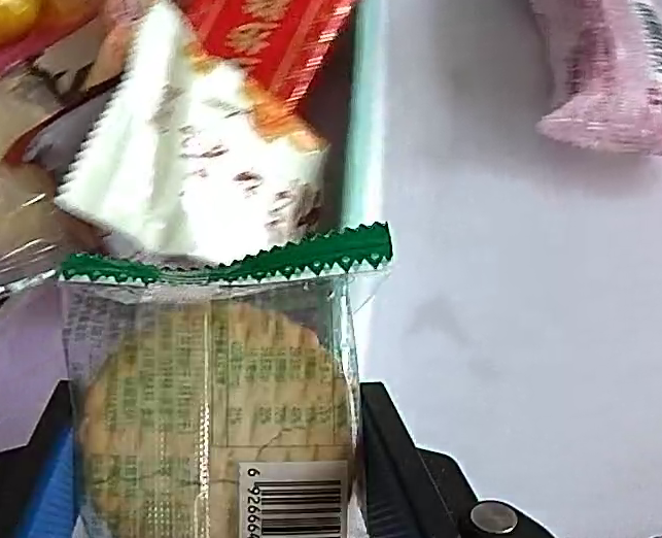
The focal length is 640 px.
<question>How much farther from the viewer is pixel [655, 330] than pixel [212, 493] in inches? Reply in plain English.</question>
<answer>It's 3 in deeper.</answer>
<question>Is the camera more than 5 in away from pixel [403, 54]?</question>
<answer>Yes</answer>
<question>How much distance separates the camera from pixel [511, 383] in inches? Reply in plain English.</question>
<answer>7 in, roughly.</answer>
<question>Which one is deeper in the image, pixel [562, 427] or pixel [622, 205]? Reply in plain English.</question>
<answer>Pixel [622, 205] is deeper.</answer>
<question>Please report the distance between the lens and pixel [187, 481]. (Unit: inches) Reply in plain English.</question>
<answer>It's 4 in away.</answer>
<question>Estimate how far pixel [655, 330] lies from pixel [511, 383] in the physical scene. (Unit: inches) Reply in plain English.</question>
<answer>About 2 in, straight-line.</answer>
